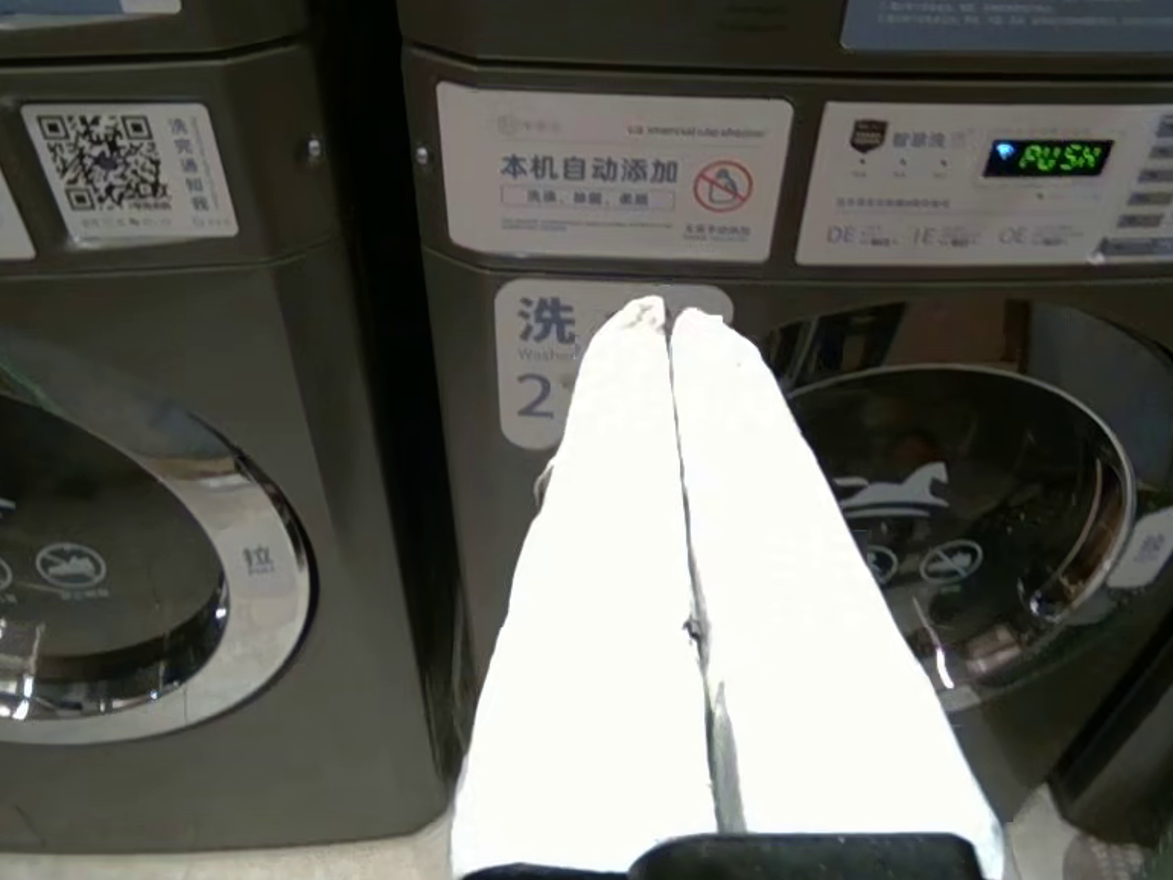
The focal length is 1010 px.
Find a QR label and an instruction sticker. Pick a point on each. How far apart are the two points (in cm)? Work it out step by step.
QR label: pixel (131, 162), depth ~ 56.8 cm
Instruction sticker: pixel (598, 177), depth ~ 57.7 cm
Gap across the image ~ 26.6 cm
Depth gap = 57.7 - 56.8 = 0.9 cm
Total distance = sqrt(gap across the image**2 + depth gap**2) = sqrt(26.6**2 + 0.9**2) = 26.6 cm
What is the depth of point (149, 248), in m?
0.611
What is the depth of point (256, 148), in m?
0.575
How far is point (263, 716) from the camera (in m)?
1.004
